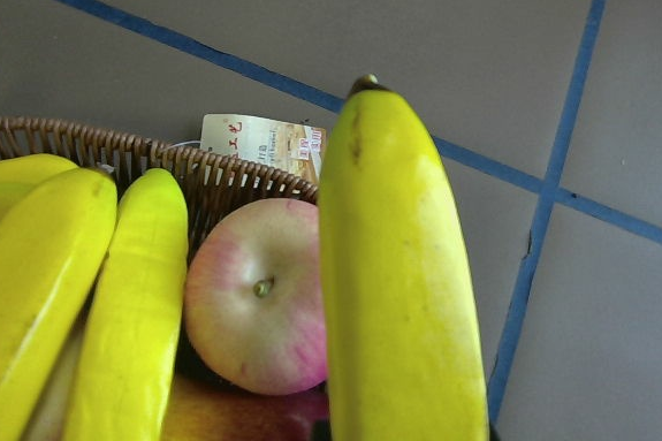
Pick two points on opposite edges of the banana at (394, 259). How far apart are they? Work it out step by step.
Actual size: about 3.1 cm
Edges: (322, 265), (465, 255)
Apparent size = sqrt((465 - 322)^2 + (265 - 255)^2) = 143 px
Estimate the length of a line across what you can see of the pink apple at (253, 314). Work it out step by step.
Actual size: about 7.7 cm
Edges: (247, 206), (259, 393)
Apparent size = sqrt((259 - 247)^2 + (393 - 206)^2) = 187 px
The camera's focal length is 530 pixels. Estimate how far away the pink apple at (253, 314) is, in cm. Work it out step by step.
Depth = focal length * actual size / apparent size = 530 * 7.7 / 187 = 21.8 cm
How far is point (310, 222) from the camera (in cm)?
23.1
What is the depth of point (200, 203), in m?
0.275
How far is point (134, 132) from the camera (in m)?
0.309
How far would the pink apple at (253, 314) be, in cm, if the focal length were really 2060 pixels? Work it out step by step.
Depth = focal length * actual size / apparent size = 2060 * 7.7 / 187 = 84.8 cm
